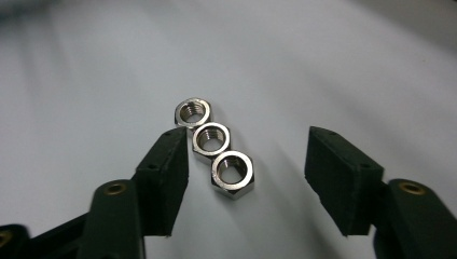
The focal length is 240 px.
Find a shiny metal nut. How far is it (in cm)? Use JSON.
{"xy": [232, 159], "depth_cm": 12.2}
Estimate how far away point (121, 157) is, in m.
0.14
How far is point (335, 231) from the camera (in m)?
0.10
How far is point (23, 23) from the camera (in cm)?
22.1
